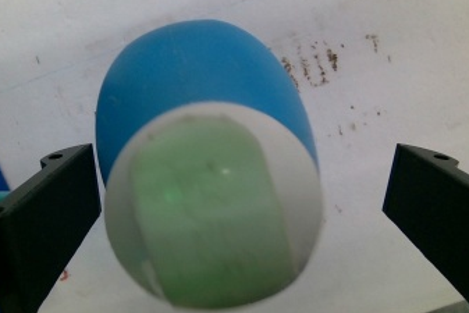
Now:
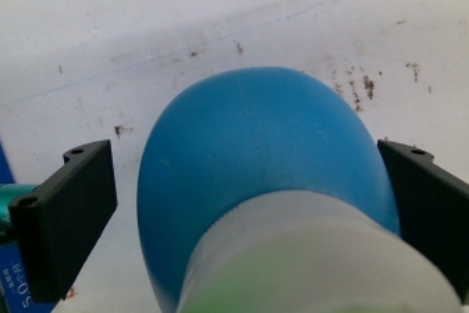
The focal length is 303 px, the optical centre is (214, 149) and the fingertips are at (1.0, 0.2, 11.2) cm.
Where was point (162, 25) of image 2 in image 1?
[133, 11]
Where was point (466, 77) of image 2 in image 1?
[422, 45]
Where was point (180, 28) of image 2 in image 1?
[150, 13]
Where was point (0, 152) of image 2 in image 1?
out of view
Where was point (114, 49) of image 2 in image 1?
[89, 37]
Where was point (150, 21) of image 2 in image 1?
[122, 8]
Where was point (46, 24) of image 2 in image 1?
[20, 16]
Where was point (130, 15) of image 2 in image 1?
[101, 4]
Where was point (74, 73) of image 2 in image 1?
[51, 62]
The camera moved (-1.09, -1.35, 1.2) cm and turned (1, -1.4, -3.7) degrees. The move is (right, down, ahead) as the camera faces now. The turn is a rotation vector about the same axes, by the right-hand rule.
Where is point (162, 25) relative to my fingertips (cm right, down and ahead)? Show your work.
Match in image 1: (133, 11)
Lens distortion: small
Corrected for the turn = (133, 11) rotated by (-1, 1.4, 3.7) degrees = (150, 13)
Disparity in x = 150 - 162 = -12 px
Pixels from centre = 150 - 214 = -64 px
Depth = (focal length * move right - pixels from centre * move ahead) / disparity = (303 * (-1.09) - (-64) * 1.2) / (-12) = (-330.27 - (-76.8)) / (-12) = -253.47 / (-12) = 21.1 cm
Right of the camera = (x - centre x) * depth / focal length = (162 - 214) * 21.1 / 303 = -3.6 cm
Down from the camera = (y - centre y) * depth / focal length = (25 - 149) * 21.1 / 303 = -8.6 cm
From the fingertips = (right, down, depth) - fingertips = (-3.6, -8.6, 21.1) - (1.0, 0.2, 11.2) = (-4.6, -8.8, 9.9) cm
Between the fingers? no
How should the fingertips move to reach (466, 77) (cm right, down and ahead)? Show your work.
Match in image 1: (422, 45)
Lens distortion: small
Corrected for the turn = (422, 45) rotated by (-1, 1.4, 3.7) degrees = (438, 63)
Disparity in x = 438 - 466 = -28 px
Pixels from centre = 438 - 214 = 224 px
Depth = (focal length * move right - pixels from centre * move ahead) / disparity = (303 * (-1.09) - 224 * 1.2) / (-28) = (-330.27 - 268.8) / (-28) = -599.07 / (-28) = 21.4 cm
Right of the camera ≈ 18.0 cm
Down from the camera ≈ -5.1 cm
From the fingertips = (right, down, depth) - fingertips = (18.0, -5.1, 21.4) - (1.0, 0.2, 11.2) = (17.0, -5.3, 10.2) cm
Between the fingers? no
